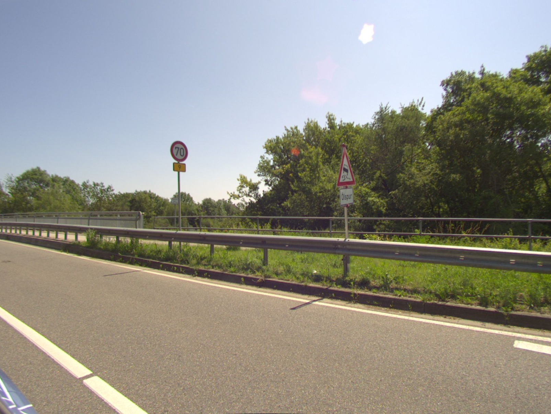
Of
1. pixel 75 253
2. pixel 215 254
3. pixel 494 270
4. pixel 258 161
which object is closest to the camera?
pixel 494 270

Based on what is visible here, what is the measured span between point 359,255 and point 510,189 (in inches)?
705

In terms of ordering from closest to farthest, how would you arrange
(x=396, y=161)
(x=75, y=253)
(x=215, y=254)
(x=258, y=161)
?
(x=215, y=254) < (x=75, y=253) < (x=396, y=161) < (x=258, y=161)

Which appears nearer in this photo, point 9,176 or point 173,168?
point 173,168

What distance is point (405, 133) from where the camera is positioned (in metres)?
22.7

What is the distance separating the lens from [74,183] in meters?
57.5

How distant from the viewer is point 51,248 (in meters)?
14.8

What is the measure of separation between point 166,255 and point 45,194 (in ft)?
169

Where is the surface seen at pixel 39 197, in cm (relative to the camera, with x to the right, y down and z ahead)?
(-3424, -130, 4921)

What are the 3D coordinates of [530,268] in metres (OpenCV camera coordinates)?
(3.69, 0.86, 5.04)

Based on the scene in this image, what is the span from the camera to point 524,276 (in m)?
5.84

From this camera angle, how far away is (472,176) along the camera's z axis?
64.7ft

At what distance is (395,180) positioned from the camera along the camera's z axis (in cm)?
2163

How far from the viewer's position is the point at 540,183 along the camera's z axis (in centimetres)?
1880

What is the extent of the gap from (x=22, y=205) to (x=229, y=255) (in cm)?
6420

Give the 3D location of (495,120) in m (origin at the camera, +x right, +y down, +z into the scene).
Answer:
(13.74, -5.21, 21.69)

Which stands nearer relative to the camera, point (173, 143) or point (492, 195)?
point (173, 143)

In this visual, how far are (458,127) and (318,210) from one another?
923cm

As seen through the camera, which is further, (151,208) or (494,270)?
(151,208)

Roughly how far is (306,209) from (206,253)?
12.8 metres

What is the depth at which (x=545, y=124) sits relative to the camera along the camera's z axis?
704 inches

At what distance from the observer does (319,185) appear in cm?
1974

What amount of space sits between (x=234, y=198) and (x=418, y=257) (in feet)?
74.6
